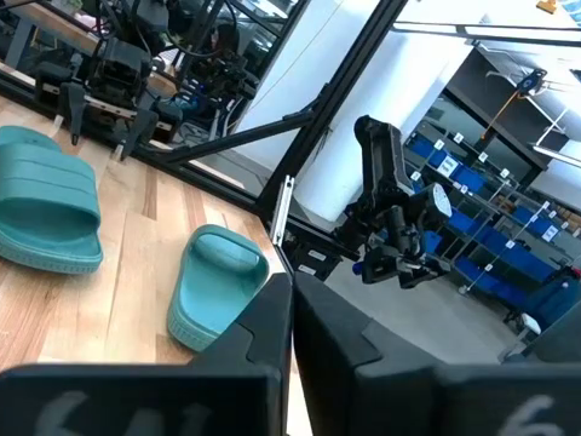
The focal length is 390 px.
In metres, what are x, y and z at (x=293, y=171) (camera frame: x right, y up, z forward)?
(0.004, 0.098, 0.837)

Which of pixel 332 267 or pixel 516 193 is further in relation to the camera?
pixel 516 193

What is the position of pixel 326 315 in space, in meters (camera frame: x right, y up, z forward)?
(0.007, -0.019, 0.077)

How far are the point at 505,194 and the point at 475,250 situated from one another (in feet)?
2.358

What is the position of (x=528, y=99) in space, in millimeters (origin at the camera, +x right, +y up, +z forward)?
(2541, 1266, 4412)

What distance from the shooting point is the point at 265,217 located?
33.99 inches

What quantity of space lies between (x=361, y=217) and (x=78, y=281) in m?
0.701

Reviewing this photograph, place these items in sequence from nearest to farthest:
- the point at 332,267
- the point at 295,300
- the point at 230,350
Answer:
the point at 230,350 < the point at 295,300 < the point at 332,267

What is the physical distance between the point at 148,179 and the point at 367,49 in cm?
47.0

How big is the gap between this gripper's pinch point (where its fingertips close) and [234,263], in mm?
399

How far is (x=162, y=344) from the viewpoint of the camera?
349 mm

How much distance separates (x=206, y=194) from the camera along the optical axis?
0.783 metres

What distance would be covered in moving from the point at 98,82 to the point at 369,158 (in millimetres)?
674

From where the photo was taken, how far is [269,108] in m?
3.934

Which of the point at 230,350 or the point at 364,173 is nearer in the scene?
the point at 230,350

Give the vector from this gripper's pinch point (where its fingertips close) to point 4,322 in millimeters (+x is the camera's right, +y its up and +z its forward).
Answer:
(-212, -57, 159)

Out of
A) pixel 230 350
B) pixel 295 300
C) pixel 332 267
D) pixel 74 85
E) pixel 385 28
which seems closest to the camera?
pixel 230 350

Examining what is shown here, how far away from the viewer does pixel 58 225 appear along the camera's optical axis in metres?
0.348

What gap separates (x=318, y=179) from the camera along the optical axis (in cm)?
431.0

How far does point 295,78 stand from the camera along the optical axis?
12.635 feet

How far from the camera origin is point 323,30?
3741mm

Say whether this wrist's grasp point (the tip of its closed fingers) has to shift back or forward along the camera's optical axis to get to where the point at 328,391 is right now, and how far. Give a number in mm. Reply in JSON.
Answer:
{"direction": "back", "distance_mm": 38}

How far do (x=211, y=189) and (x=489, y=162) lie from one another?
4.536 meters

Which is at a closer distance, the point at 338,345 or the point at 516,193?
the point at 338,345

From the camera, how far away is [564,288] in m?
4.593

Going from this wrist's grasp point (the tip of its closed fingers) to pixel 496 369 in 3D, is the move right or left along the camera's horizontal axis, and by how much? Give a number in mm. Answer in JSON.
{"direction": "right", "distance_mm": 18}

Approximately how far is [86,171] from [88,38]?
1.657 metres
